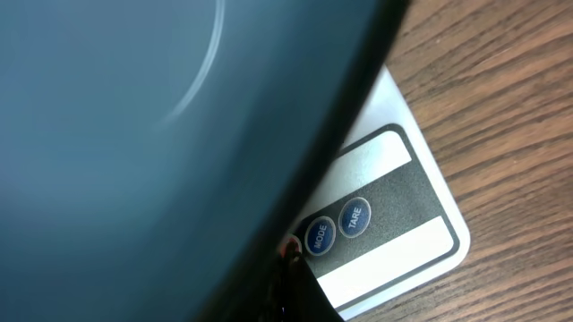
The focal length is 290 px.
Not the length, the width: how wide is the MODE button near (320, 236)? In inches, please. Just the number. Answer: 0.4
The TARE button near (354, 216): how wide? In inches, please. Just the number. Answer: 0.6
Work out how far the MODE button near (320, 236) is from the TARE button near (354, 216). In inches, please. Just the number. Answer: 0.6
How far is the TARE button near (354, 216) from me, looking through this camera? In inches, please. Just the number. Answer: 4.1
